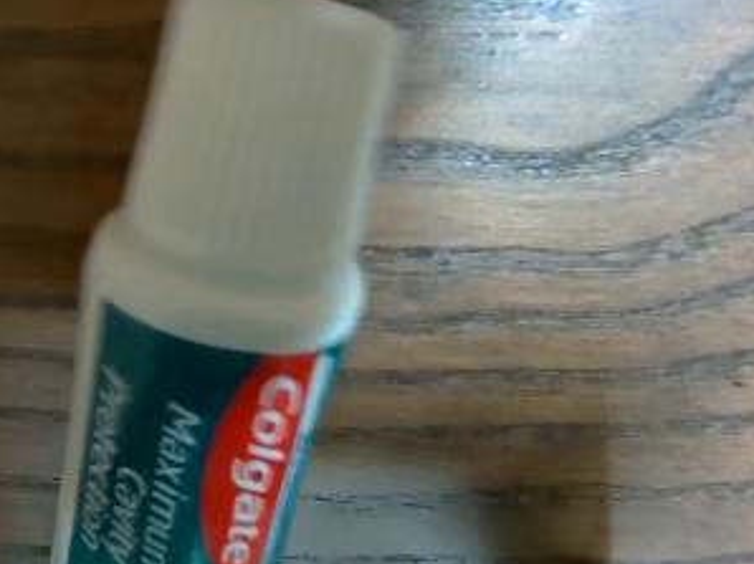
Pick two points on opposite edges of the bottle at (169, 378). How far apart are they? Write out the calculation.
Physical span ≈ 2.1 cm
Endpoints: (78, 366), (323, 400)
Span in the image = √((323 - 78)² + (400 - 366)²) = 247 px
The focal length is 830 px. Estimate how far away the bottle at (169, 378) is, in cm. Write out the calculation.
Depth = focal length × physical span / span in the image = 830 × 2.1 / 247 = 7.1 cm
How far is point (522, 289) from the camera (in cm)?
8.0
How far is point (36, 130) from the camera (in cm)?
7.5
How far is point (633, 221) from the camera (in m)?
0.077
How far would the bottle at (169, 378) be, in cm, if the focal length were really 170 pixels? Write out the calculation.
Depth = focal length × physical span / span in the image = 170 × 2.1 / 247 = 1.4 cm
